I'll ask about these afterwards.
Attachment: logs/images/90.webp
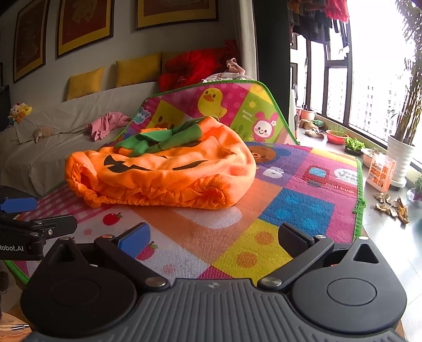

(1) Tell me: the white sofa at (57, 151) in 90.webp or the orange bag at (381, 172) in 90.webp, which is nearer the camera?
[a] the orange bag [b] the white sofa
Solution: b
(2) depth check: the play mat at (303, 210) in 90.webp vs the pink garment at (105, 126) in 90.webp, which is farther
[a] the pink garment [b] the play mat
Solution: a
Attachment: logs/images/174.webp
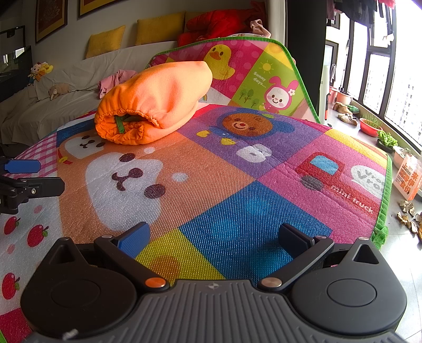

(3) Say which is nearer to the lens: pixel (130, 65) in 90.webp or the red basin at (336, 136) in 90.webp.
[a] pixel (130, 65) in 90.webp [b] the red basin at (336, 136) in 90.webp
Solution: a
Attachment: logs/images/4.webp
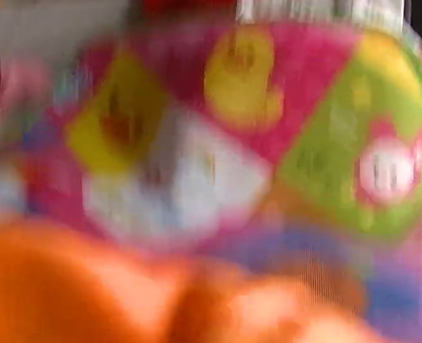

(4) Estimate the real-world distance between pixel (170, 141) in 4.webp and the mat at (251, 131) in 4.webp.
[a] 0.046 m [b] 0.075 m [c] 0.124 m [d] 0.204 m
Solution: c
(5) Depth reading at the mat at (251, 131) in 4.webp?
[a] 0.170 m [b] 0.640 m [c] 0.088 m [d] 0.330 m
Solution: b
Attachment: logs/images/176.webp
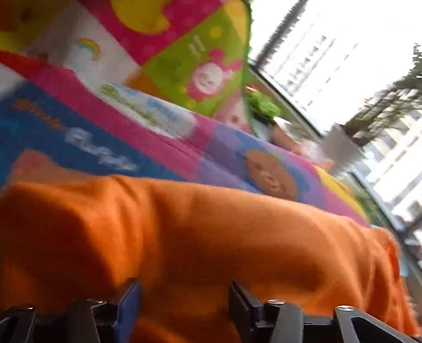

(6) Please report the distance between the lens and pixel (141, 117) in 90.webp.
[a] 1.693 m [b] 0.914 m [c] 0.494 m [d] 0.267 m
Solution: b
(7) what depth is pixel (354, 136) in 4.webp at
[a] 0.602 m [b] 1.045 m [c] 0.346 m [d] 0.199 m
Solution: a
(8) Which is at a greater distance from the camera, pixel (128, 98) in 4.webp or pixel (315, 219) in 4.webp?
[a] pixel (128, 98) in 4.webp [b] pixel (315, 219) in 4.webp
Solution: a
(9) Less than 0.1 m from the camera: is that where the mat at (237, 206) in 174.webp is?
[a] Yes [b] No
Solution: b
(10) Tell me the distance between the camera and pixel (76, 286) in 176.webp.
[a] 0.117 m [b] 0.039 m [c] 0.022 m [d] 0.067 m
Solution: a
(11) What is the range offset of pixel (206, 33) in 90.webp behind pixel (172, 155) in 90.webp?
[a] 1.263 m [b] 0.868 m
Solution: b
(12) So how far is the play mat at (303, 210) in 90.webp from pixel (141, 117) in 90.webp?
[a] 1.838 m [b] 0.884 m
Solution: b
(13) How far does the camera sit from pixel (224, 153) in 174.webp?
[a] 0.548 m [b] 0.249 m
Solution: b
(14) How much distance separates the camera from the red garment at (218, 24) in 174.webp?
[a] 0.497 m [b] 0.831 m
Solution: b
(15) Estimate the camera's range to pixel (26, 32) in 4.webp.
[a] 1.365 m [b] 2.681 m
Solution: a
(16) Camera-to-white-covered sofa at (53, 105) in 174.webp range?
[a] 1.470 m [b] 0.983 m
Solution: b
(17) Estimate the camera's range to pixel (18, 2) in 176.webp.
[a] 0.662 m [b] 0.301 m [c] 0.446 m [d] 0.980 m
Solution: c
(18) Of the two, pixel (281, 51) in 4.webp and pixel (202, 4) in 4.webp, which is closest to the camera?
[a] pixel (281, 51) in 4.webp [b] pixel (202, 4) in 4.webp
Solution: a
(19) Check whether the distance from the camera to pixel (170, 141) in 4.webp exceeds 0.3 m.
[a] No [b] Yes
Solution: b
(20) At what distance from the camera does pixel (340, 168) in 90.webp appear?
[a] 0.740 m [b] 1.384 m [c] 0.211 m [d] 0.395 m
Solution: d
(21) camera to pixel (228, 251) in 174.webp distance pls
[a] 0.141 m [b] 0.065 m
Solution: a
